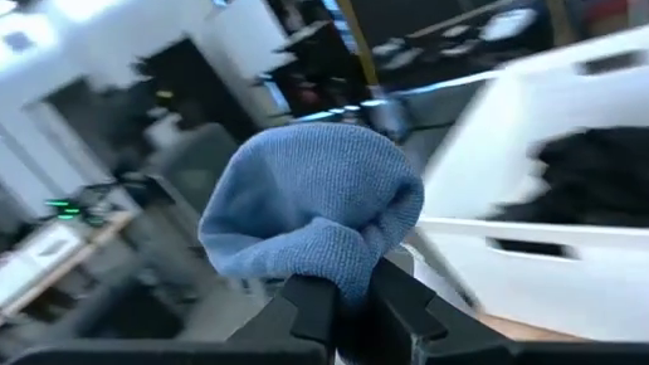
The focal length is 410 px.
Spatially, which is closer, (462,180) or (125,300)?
(462,180)

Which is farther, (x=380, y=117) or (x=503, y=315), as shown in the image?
(x=380, y=117)

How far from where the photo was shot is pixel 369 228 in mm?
102

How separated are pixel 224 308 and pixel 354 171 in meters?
2.903

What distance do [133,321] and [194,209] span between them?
1.597m

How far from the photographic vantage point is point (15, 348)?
2529 mm

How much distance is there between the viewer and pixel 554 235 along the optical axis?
0.385 meters

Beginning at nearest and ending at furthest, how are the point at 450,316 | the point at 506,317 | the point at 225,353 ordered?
1. the point at 225,353
2. the point at 450,316
3. the point at 506,317

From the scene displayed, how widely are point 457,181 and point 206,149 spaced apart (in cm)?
131.1

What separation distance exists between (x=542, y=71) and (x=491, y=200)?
23.1 cm

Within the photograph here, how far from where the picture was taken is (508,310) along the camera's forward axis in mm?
550

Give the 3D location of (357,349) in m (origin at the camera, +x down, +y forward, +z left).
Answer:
(0.037, 0.091, -0.007)

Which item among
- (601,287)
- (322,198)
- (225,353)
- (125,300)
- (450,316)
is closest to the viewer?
(225,353)

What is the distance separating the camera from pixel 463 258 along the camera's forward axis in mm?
513

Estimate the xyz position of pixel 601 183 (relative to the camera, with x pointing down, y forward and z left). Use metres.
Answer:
(0.001, 0.485, -0.323)

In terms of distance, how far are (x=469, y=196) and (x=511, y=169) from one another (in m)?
0.118

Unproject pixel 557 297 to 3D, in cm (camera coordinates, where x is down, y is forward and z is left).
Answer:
(13.0, 46.4, -26.3)

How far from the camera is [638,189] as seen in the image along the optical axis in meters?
0.469

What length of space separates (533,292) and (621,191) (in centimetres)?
15.0

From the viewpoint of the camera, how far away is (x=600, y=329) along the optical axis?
46.3 cm

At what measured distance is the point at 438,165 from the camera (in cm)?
57.2

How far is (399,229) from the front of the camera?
10.5 cm
